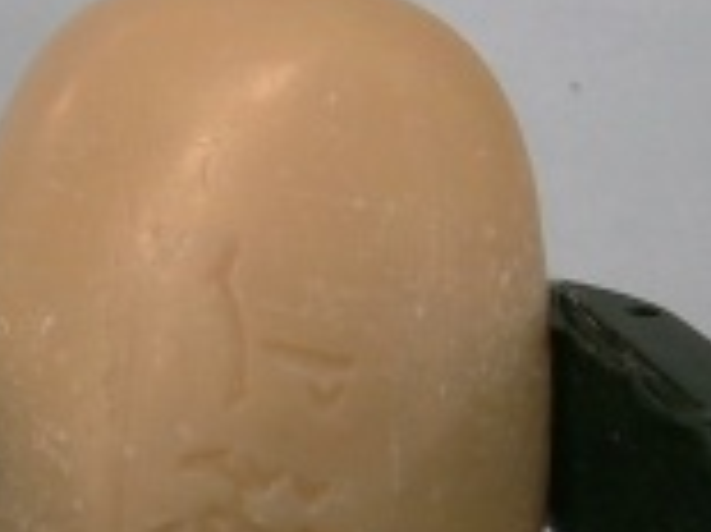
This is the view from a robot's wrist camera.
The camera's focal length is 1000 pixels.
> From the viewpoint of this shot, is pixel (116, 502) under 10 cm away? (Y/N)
Y.
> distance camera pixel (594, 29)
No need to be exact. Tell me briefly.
The camera is 20 cm from pixel (594, 29).
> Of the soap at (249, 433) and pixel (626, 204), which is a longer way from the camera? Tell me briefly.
Pixel (626, 204) is farther.
